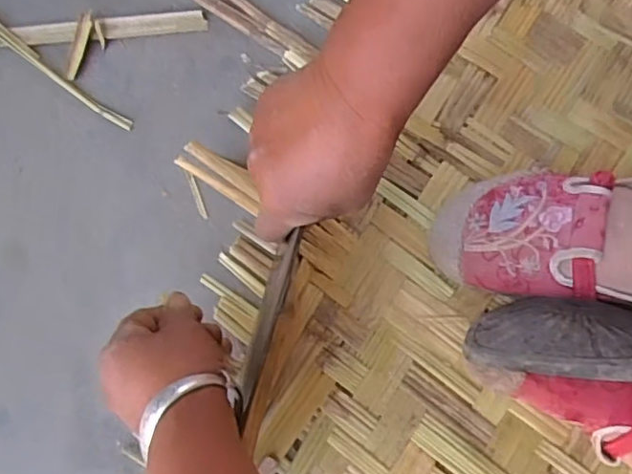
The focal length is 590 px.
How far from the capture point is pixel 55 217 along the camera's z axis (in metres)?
0.471

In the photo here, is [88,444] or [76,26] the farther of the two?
[76,26]

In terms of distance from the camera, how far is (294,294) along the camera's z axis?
17.20 inches

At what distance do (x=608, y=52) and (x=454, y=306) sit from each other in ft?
0.809

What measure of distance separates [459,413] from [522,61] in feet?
0.937

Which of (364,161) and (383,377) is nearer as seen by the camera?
(364,161)

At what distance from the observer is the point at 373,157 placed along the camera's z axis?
313 millimetres

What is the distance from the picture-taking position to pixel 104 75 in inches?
19.65

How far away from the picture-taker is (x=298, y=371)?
426 millimetres

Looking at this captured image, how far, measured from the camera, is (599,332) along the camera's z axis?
0.387 meters

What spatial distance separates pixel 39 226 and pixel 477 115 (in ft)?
1.185

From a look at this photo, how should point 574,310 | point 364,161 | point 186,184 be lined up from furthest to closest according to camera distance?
point 186,184, point 574,310, point 364,161

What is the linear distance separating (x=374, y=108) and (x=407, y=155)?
0.184m

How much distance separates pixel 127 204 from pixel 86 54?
139 mm

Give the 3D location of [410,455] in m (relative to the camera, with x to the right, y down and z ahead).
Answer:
(0.066, 0.154, 0.415)

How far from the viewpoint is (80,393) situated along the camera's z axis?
1.426 feet

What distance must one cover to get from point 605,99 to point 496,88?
3.37 inches

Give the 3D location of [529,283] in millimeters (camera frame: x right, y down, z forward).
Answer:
(145, 32, 408)

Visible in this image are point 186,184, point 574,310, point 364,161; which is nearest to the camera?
point 364,161

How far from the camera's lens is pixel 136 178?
480 millimetres

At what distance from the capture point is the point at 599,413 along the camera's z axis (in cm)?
36.6

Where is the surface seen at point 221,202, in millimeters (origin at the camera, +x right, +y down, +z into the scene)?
(-75, -27, 467)

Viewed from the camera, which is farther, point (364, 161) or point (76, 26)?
point (76, 26)
